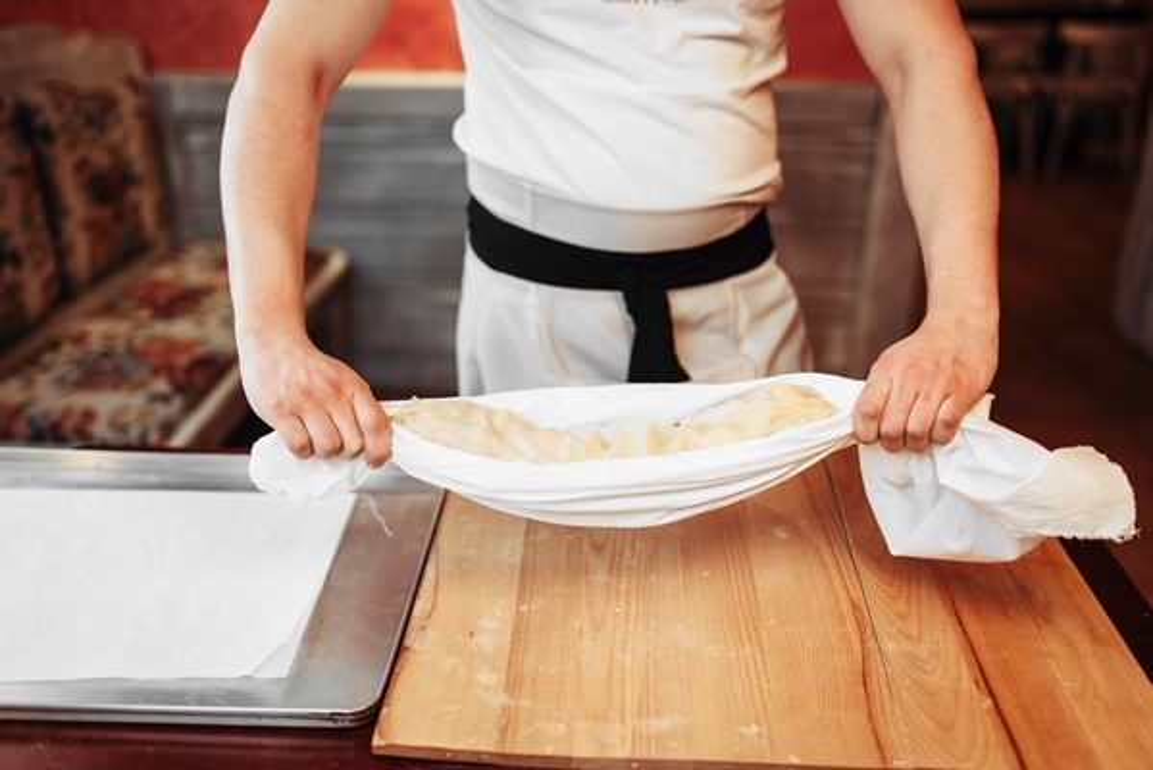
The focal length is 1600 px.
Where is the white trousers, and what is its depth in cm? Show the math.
Pixel: (603, 330)
Opposite edges: (457, 333), (803, 326)
Apparent size = sqrt((803 - 457)^2 + (333 - 326)^2) = 346 px
Real size: about 37.6 cm
Distance = focal length * real size / apparent size = 1600 * 37.6 / 346 = 173.9 cm
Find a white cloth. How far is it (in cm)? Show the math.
Pixel: (697, 482)
Opposite edges: (258, 443), (1128, 497)
Apparent size = sqrt((1128 - 258)^2 + (497 - 443)^2) = 872 px
Real size: about 73.4 cm
Distance = focal length * real size / apparent size = 1600 * 73.4 / 872 = 134.7 cm
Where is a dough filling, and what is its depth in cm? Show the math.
Pixel: (611, 439)
Opposite edges: (399, 424), (834, 412)
Apparent size = sqrt((834 - 399)^2 + (424 - 412)^2) = 435 px
Real size: about 38.0 cm
Distance = focal length * real size / apparent size = 1600 * 38.0 / 435 = 139.8 cm
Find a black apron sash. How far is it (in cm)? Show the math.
Pixel: (622, 276)
Opposite edges: (472, 249), (765, 260)
Apparent size = sqrt((765 - 472)^2 + (260 - 249)^2) = 293 px
Real size: about 30.7 cm
Distance = focal length * real size / apparent size = 1600 * 30.7 / 293 = 167.6 cm
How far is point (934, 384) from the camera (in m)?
1.32
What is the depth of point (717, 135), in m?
1.60
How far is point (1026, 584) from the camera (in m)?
1.38
